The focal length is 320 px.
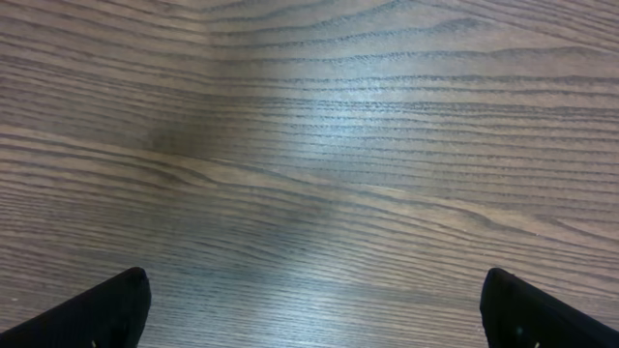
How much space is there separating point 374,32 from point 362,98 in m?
0.04

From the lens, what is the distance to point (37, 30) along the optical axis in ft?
0.59

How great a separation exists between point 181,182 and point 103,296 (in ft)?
0.44

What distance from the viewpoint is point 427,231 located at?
0.743 ft

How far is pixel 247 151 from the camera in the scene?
0.20 m

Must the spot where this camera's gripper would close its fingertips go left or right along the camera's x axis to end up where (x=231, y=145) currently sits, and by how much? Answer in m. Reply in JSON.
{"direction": "left", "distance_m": 0.050}

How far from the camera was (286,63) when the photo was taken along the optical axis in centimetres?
19.6

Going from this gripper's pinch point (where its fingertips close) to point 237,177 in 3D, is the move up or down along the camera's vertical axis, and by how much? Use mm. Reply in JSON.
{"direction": "up", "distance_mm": 32}

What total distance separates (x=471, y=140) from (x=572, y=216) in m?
0.10

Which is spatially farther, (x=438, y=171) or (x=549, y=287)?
(x=549, y=287)

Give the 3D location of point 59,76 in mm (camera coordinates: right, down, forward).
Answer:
(-149, -58, 184)

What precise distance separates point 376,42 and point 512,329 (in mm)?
175

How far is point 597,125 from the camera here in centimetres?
22.6

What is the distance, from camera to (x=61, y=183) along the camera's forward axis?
195mm

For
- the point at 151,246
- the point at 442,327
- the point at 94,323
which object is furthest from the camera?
the point at 442,327

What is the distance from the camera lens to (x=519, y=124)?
0.719ft

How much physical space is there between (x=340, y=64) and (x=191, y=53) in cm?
9.2

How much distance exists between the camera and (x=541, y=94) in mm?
217

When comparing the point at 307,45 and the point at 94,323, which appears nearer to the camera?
the point at 94,323

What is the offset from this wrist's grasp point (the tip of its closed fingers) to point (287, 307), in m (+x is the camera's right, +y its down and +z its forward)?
(-0.016, 0.062, 0.130)

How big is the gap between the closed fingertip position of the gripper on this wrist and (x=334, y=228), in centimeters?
12.4

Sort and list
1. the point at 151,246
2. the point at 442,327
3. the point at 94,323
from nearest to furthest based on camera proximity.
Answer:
1. the point at 94,323
2. the point at 151,246
3. the point at 442,327

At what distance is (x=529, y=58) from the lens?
0.694 feet

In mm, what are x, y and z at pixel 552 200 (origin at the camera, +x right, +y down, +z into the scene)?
(181, 19, 233)

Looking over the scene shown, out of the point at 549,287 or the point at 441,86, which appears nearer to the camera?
the point at 441,86

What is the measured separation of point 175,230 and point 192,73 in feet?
0.33

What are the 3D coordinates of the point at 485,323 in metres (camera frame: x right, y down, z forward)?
(0.048, 0.041, 0.087)
